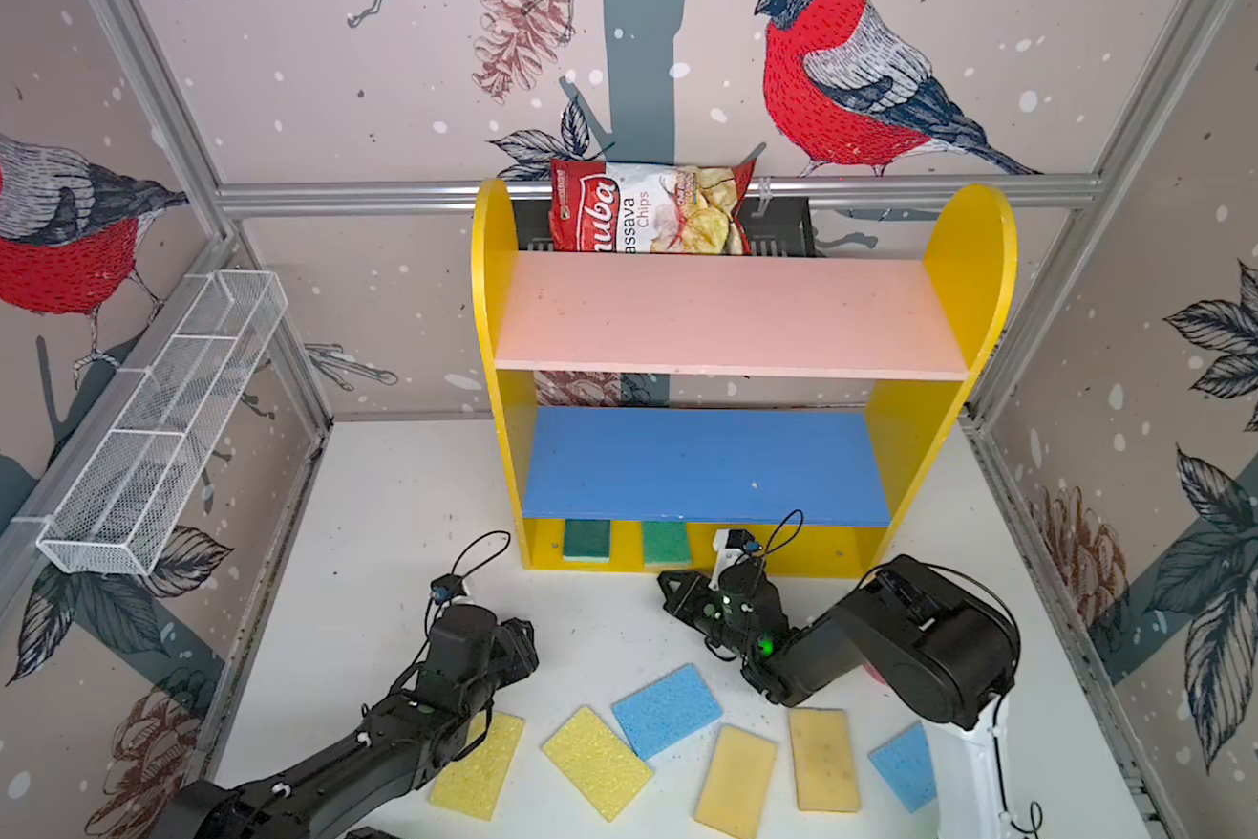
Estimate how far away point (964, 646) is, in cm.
55.7
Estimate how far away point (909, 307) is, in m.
0.778
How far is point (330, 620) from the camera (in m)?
1.004
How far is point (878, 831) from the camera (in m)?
0.810
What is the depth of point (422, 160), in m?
0.927
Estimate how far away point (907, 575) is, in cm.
61.1
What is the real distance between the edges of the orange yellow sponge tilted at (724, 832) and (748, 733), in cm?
11.6
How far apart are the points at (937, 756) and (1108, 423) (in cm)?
60.1
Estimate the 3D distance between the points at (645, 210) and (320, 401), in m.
0.697
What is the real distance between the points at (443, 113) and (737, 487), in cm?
62.0
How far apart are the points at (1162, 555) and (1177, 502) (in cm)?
8.0
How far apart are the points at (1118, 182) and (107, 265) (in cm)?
124.9
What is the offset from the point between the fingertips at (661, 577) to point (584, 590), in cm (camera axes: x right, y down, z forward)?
-11.2, 1.9, 0.8
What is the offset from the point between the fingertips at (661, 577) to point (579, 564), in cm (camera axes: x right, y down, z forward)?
-12.0, -1.6, 2.5
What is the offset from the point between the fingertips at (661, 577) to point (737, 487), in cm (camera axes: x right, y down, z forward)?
10.1, -13.0, -5.2
